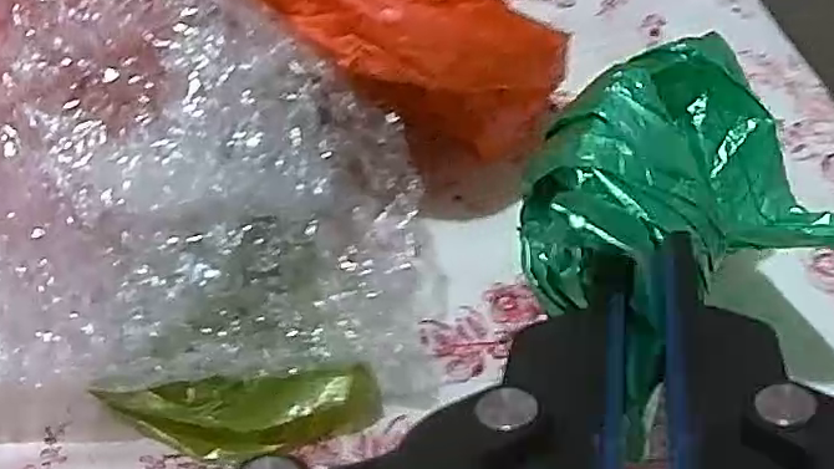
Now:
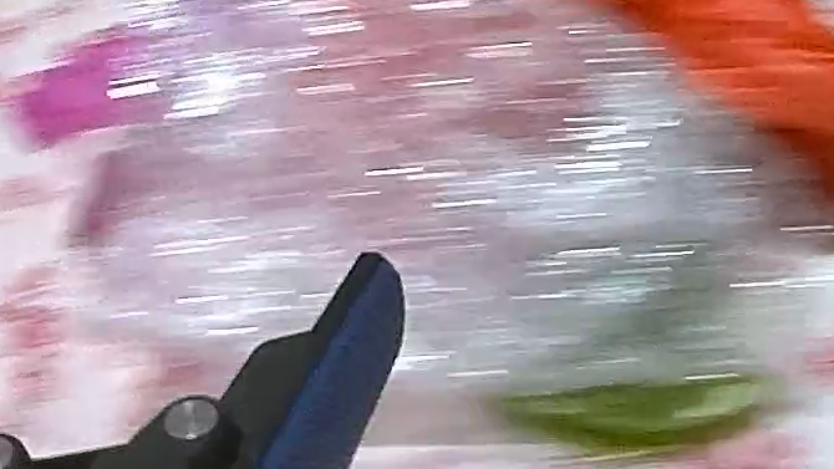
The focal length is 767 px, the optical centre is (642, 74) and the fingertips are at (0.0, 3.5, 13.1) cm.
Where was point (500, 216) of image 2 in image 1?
[77, 196]
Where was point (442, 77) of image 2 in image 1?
[27, 44]
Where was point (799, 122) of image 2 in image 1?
[401, 75]
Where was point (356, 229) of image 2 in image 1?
out of view
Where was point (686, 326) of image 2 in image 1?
[284, 311]
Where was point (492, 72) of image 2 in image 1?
[75, 35]
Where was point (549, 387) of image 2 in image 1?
[136, 382]
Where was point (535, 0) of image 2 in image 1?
out of view
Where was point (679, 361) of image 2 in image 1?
[280, 350]
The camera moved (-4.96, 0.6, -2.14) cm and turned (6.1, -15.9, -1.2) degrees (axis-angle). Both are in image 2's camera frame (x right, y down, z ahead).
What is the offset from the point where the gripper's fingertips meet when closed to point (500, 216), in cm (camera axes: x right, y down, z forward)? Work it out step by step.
Match in image 1: (77, 196)
Lens distortion: too large to triangulate
Estimated depth ≈ 17.7 cm
Right of the camera ≈ -3.4 cm
Down from the camera ≈ 3.4 cm
Offset = (right, down, depth) − fingertips = (-3.4, 3.4, 17.7) − (0.0, 3.5, 13.1) = (-3.4, -0.1, 4.6) cm
Between the fingers? no
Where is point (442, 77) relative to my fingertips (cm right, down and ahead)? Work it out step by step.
Match in image 1: (27, 44)
Lens distortion: too large to triangulate
Estimated depth ≈ 18.8 cm
Right of the camera = (x − centre x) × depth / focal length = (442 − 642) × 18.8 / 767 = -4.9 cm
Down from the camera = (y − centre y) × depth / focal length = (77 − 74) × 18.8 / 767 = 0.1 cm
Offset = (right, down, depth) − fingertips = (-4.9, 0.1, 18.8) − (0.0, 3.5, 13.1) = (-4.9, -3.4, 5.7) cm
Between the fingers? no
